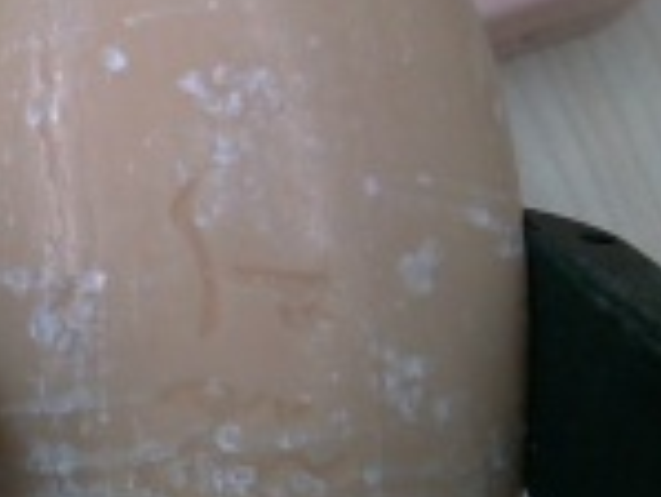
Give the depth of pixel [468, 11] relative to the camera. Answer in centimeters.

approximately 8.9 cm

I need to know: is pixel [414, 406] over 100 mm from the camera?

no

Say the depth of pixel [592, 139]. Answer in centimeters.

approximately 19.5 cm

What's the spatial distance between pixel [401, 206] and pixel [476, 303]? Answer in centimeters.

approximately 1.1 cm

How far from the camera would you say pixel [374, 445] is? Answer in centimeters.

approximately 7.7 cm

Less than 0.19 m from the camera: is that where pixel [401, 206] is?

yes

